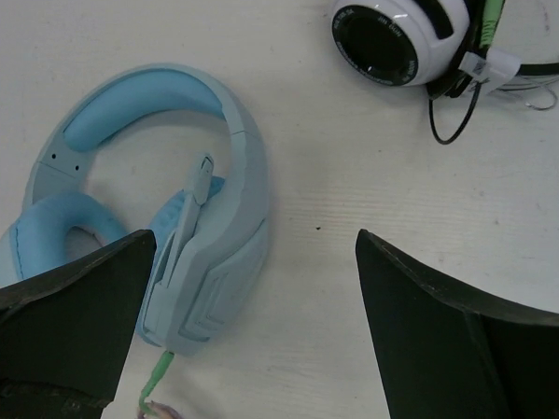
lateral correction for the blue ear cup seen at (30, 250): Left
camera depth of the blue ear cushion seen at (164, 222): 21.1 cm
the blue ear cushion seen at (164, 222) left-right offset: 5.5 cm to the left
